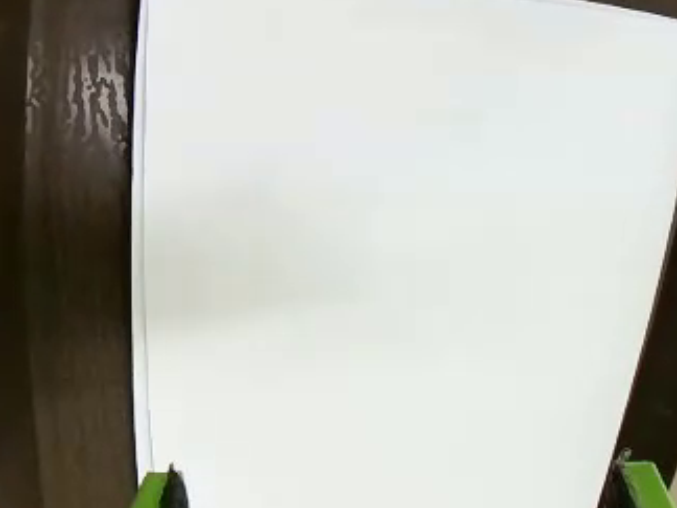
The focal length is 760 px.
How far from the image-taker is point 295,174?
7.76 inches

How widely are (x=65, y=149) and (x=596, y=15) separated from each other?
0.171 m

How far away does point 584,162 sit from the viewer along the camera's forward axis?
250 millimetres

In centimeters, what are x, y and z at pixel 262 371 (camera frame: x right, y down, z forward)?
(-2.2, 3.3, 21.4)

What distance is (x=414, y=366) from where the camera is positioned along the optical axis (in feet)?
0.797

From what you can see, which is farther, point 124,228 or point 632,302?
point 632,302

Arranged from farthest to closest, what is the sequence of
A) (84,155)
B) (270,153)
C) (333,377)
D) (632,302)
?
(632,302) > (333,377) > (270,153) > (84,155)

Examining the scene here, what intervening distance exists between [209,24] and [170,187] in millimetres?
41

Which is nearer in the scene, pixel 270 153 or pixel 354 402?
pixel 270 153

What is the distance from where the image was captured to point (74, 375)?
18.7 centimetres

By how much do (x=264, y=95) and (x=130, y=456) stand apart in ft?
0.349

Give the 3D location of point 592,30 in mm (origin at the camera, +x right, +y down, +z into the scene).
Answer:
(83, -74, 232)

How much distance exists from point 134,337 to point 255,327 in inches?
1.36

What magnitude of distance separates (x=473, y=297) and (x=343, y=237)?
5.8cm

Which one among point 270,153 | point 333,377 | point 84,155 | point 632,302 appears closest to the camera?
point 84,155

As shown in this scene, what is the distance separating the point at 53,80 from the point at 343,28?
7.4 cm

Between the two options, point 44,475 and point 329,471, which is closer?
point 44,475

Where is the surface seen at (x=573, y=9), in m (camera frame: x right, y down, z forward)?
(0.075, -0.079, 0.225)

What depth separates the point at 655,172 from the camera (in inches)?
10.70

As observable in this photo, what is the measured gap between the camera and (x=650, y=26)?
0.804ft

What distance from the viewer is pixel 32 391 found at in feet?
0.602

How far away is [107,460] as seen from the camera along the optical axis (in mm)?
201

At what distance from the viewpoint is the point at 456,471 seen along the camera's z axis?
0.273 m
